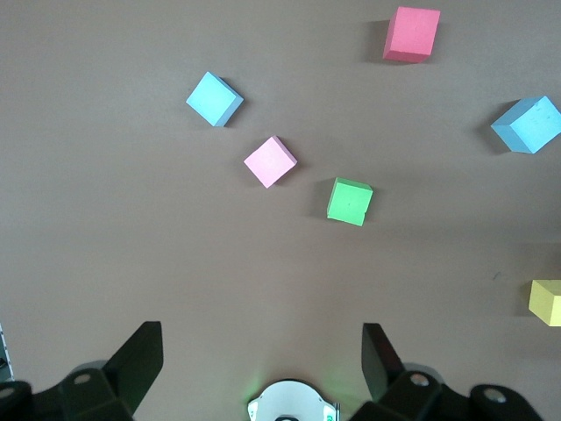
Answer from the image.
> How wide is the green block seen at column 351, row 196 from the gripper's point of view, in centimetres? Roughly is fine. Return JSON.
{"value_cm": 6}
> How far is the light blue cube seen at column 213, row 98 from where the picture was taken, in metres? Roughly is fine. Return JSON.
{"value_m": 0.54}
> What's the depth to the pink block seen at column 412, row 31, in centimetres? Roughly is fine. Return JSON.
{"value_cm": 49}
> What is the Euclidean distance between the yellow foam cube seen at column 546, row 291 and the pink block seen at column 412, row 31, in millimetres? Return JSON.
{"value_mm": 491}
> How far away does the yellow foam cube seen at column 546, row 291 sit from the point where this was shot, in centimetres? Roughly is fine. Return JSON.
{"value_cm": 58}
